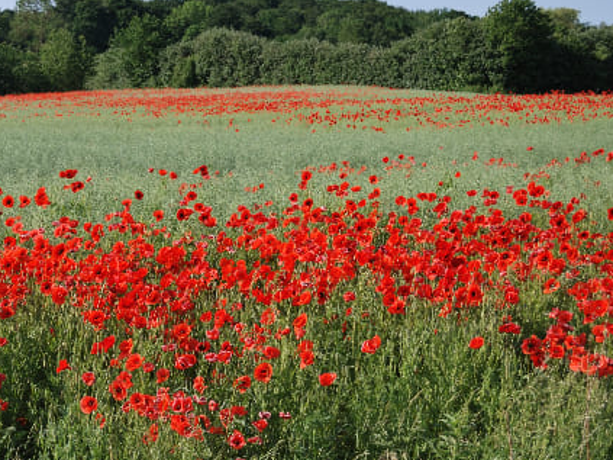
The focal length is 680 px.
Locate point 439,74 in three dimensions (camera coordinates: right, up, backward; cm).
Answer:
(796, 932, -4187)

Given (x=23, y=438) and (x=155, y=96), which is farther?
(x=155, y=96)

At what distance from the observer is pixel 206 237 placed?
5427mm

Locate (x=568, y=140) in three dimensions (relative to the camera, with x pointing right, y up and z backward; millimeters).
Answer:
(5870, 2019, -15898)

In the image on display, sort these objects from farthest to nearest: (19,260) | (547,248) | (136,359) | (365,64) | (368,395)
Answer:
(365,64) → (547,248) → (19,260) → (368,395) → (136,359)

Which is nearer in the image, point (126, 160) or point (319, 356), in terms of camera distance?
point (319, 356)

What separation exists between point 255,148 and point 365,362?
1045 cm

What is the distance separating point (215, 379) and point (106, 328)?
953mm

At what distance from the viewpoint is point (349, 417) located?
3.15 meters

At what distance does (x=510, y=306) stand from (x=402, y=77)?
3958 cm

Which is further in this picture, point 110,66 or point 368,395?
point 110,66

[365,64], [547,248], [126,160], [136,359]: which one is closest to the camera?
[136,359]

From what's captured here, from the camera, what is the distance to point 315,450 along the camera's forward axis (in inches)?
112

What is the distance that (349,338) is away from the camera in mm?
3839

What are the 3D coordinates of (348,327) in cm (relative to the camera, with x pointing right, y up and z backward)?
(25, -58, -409)

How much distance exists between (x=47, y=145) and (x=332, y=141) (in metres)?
6.17

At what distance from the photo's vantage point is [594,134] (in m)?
17.3

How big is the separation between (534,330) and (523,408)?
119cm

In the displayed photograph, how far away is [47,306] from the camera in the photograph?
3.98 meters

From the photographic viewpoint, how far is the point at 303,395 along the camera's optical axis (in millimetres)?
3205

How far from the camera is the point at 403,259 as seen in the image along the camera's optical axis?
13.2 feet

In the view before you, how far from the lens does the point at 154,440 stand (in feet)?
8.01

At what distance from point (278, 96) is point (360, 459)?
88.0ft
